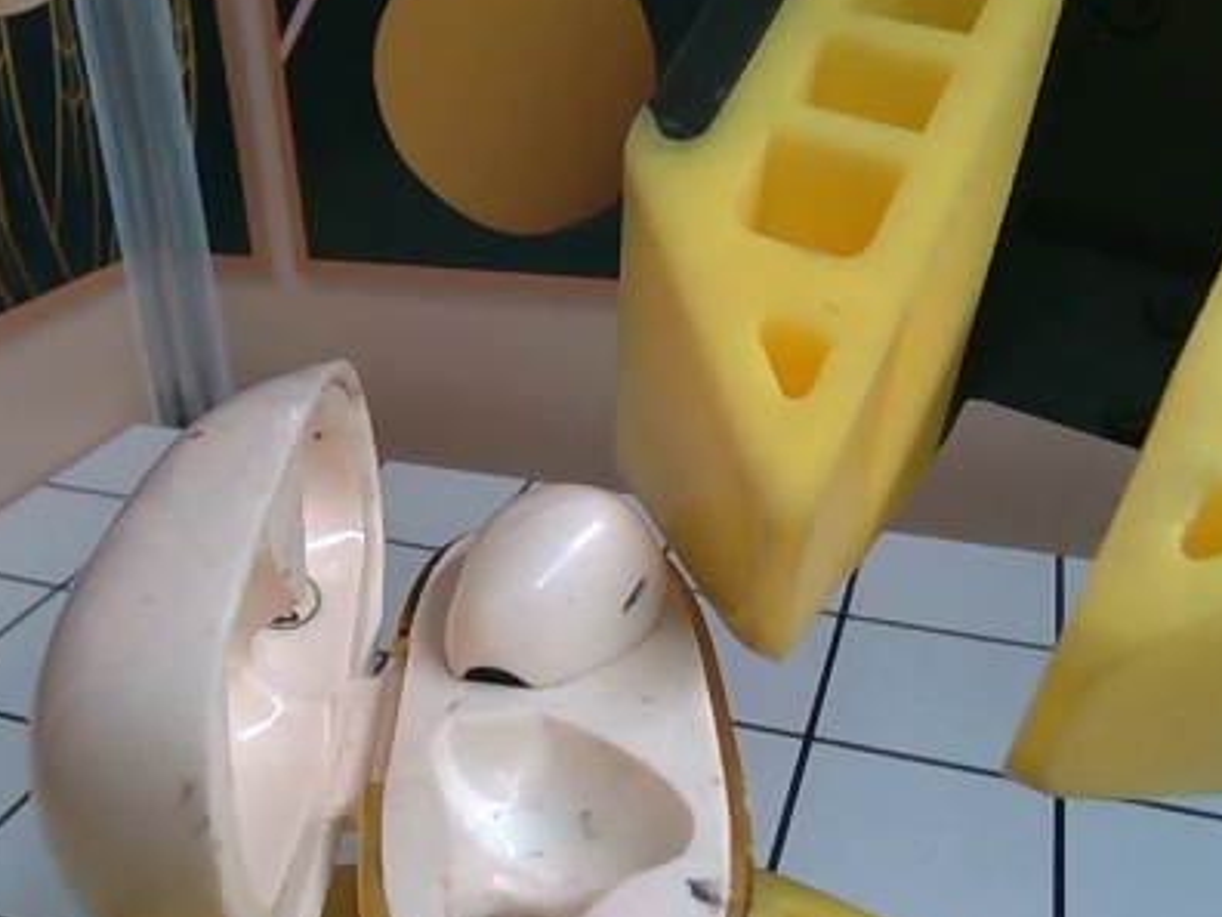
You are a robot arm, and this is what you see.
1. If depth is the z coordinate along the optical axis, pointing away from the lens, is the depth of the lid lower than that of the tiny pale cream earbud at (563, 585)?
yes
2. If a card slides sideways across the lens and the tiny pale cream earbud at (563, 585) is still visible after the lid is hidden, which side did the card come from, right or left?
left
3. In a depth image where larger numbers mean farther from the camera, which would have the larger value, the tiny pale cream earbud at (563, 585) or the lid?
the tiny pale cream earbud
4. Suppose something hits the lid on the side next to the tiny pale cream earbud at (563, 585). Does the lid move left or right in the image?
left
